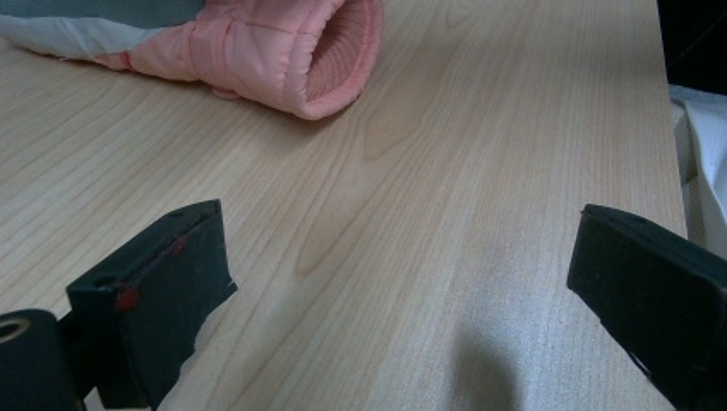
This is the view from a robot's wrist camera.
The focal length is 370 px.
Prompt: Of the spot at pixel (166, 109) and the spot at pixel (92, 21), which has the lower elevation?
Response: the spot at pixel (166, 109)

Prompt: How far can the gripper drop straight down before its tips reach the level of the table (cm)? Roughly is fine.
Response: 2cm

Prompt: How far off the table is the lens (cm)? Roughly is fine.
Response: 11cm

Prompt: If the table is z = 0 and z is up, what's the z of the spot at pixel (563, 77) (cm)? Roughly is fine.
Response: 0cm

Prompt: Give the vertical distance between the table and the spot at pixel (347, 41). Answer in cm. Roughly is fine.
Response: 2cm

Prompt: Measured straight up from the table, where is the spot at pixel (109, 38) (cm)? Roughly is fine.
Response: 2cm

